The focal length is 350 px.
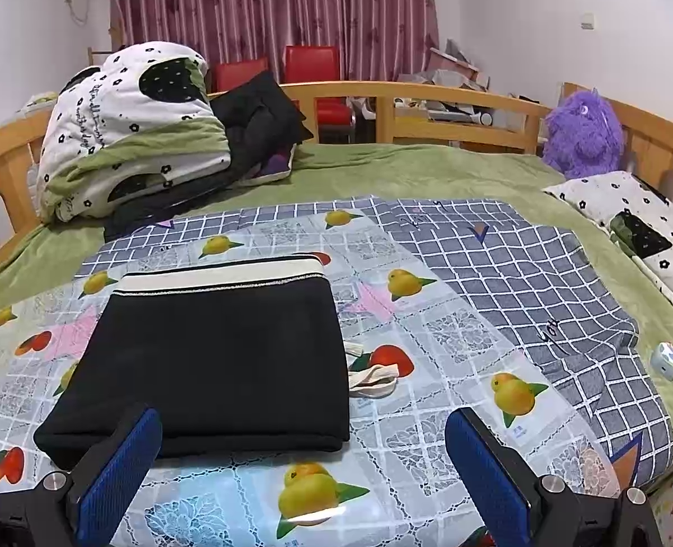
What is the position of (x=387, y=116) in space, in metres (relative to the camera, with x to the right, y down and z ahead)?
(0.193, -0.575, 1.167)

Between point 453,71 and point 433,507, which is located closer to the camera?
point 433,507

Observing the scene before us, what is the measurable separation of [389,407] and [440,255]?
1.079ft

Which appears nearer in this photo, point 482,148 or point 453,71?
point 482,148

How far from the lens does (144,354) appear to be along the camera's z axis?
338mm

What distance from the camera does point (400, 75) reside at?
2271 millimetres

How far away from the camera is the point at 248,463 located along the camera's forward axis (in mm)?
275

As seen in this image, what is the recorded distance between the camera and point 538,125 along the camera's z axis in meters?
1.188

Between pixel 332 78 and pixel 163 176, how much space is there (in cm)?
175.6

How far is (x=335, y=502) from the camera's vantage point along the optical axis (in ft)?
0.801

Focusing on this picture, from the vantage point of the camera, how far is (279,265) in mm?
435

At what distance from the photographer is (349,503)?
0.244 meters

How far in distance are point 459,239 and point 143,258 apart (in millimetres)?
600

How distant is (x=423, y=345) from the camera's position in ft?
1.337

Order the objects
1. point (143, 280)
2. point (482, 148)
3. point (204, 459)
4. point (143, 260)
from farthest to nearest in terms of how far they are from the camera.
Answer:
point (482, 148), point (143, 260), point (143, 280), point (204, 459)

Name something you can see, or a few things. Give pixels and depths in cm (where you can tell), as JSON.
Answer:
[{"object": "purple plush toy", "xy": [583, 132]}, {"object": "small toy", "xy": [666, 360]}, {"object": "pillow", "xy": [650, 238]}, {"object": "cream drawstring", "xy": [370, 378], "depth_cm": 36.0}, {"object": "grey checked cloth", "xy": [522, 277], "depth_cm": 53.1}]

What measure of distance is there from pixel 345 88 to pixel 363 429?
1.116 m

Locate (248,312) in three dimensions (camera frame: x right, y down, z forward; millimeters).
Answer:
(-99, 44, 381)
